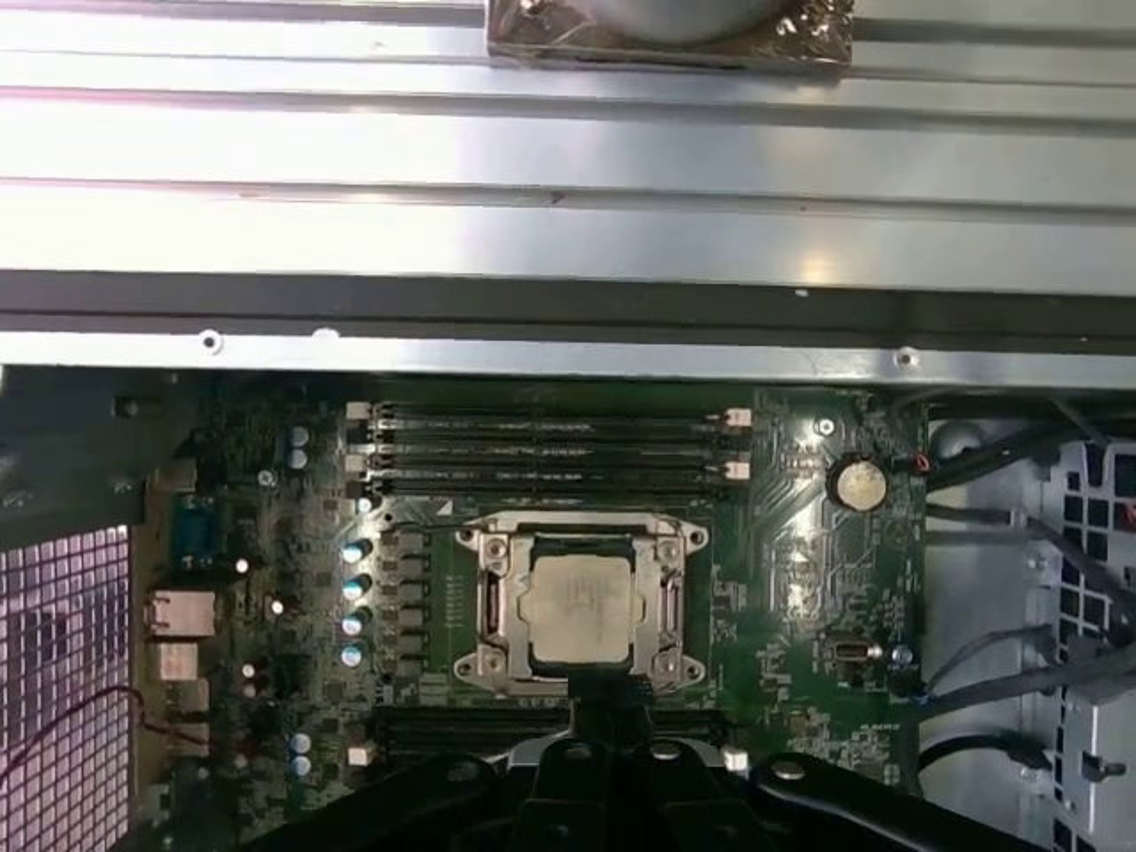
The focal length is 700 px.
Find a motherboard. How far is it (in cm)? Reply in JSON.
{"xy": [403, 554], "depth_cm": 28.9}
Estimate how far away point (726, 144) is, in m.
0.32
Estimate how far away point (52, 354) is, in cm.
13.9
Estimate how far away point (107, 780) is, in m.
0.24
